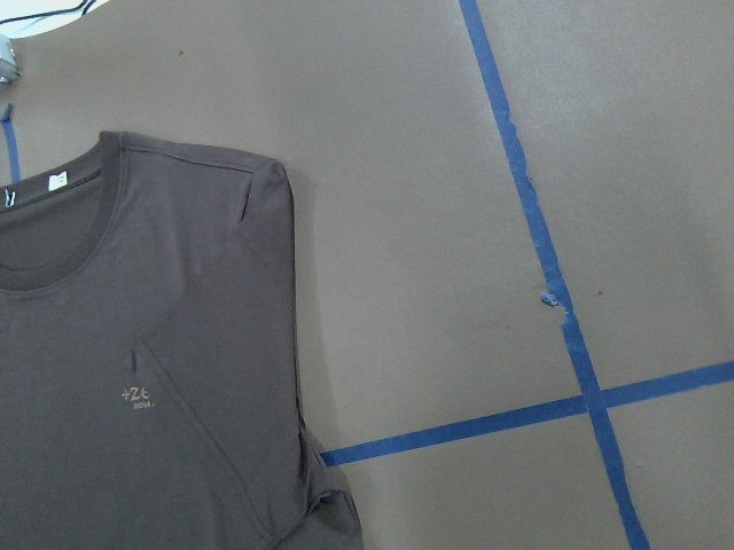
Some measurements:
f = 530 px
1. Compared with the spot at pixel column 251, row 242, is the spot at pixel column 674, row 427 closer to the camera?
yes
2. Looking at this photo, what's the depth of the spot at pixel column 568, row 303 in cm?
30.6
3. In this picture, how far from the camera is the spot at pixel column 329, row 28 in cm?
37.7
4. what's the real distance the spot at pixel column 422, row 285 to the spot at pixel column 568, row 303
Measure in cm.
8.7
5. Compared with the spot at pixel column 243, row 308, is the spot at pixel column 576, row 123 farther from the camera?
no
6. What is the depth value of the spot at pixel column 422, row 285 in cm?
33.5
